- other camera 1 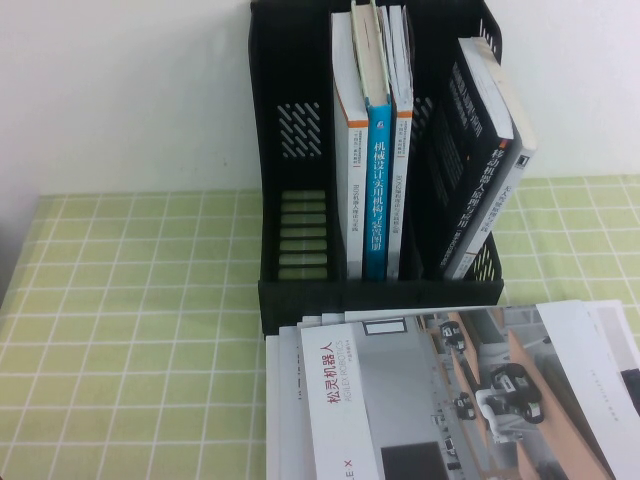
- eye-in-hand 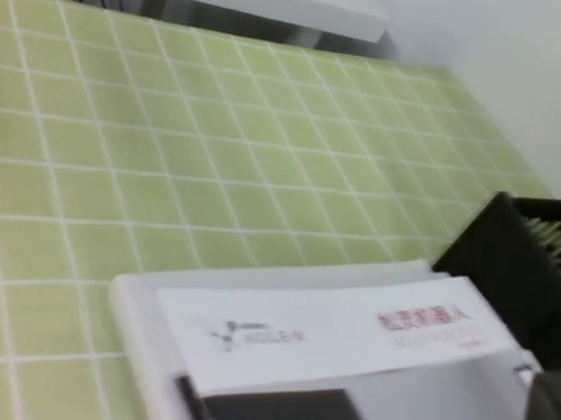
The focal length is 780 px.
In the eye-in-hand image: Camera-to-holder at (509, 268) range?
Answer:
47.1 cm
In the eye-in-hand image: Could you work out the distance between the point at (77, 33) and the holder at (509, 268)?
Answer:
33.7 cm
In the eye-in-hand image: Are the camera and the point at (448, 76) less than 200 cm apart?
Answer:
yes
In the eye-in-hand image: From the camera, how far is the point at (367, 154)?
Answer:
64.6 cm
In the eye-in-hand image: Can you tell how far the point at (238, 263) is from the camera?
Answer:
48.0 cm
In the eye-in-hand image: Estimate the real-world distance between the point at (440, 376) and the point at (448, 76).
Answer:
49.7 cm
